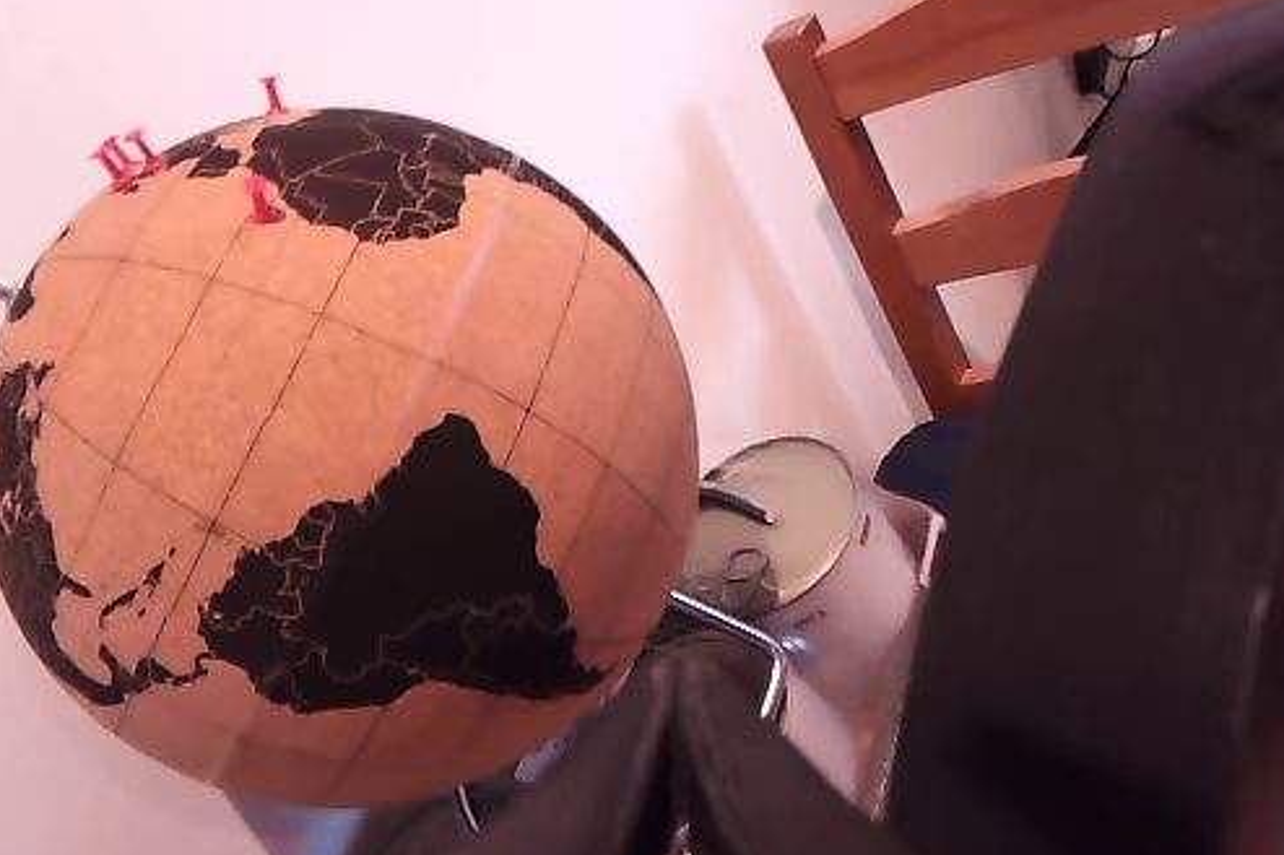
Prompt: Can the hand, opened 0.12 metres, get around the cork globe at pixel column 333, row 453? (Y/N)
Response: N

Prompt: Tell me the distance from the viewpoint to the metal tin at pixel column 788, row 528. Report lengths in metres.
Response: 0.518

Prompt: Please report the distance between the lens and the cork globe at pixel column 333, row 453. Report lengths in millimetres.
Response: 308

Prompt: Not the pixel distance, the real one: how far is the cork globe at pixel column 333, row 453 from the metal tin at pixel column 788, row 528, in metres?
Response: 0.260

